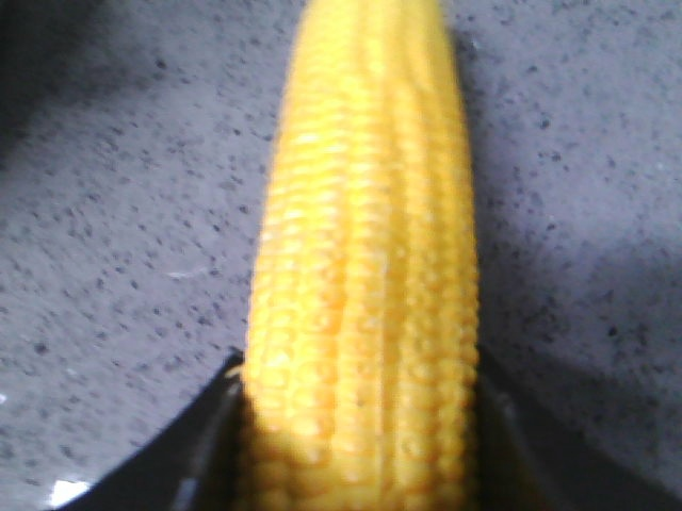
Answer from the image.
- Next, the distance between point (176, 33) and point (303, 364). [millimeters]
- 146 millimeters
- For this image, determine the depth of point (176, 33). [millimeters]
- 183 millimeters.
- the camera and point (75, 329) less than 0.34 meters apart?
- Yes
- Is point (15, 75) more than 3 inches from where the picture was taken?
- Yes
